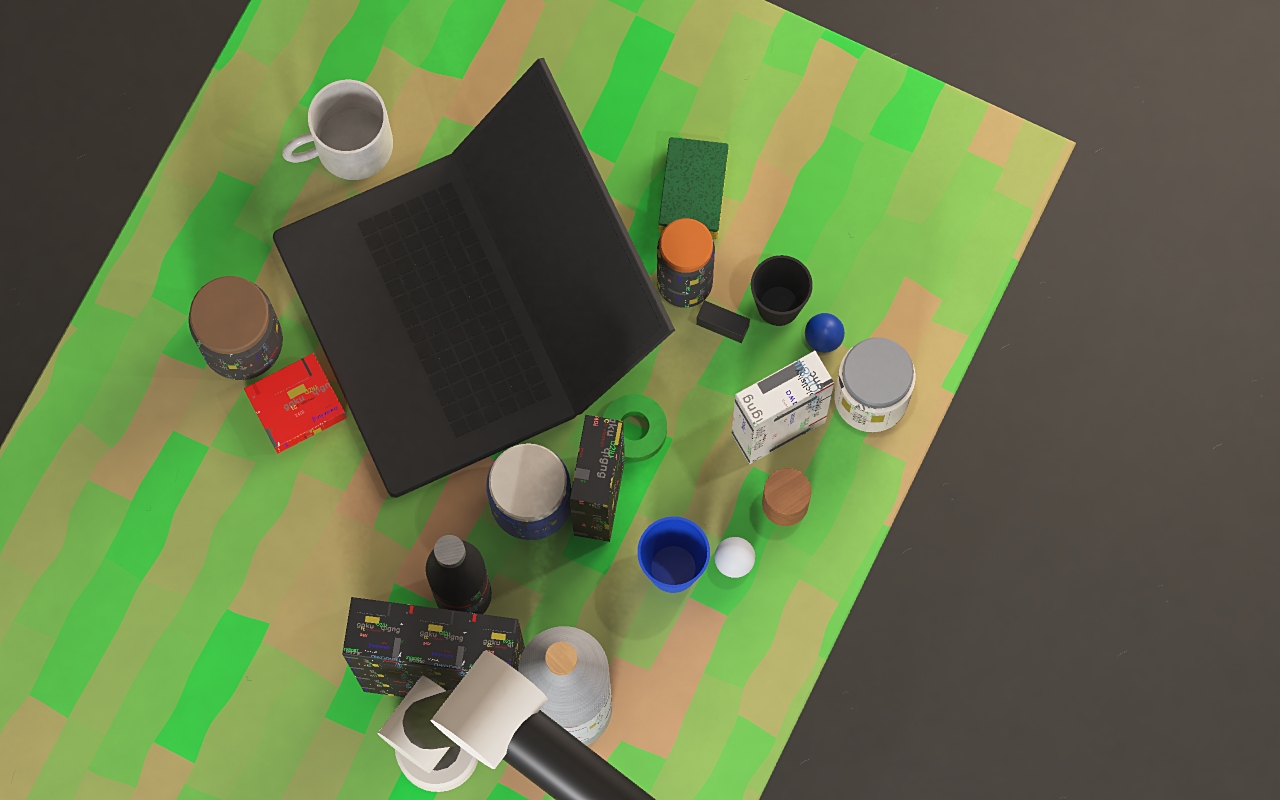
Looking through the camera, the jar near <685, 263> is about 322cm away.
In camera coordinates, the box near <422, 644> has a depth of 303cm.
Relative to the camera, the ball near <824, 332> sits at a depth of 331cm.
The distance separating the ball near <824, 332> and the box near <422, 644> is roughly 58cm.
